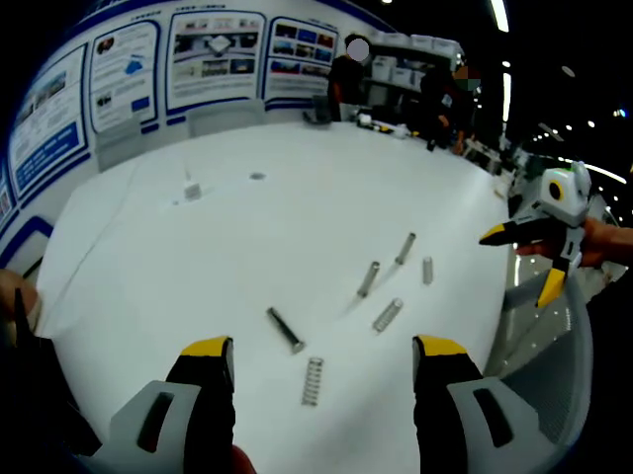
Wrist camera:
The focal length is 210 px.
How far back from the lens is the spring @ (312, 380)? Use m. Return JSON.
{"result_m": 0.182}

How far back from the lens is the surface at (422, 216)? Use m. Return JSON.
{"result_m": 0.454}

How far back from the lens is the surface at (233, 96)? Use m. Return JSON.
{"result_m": 1.591}

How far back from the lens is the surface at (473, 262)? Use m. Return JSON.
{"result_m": 0.356}

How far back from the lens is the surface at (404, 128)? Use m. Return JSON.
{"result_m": 1.185}

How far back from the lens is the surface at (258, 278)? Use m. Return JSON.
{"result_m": 0.270}

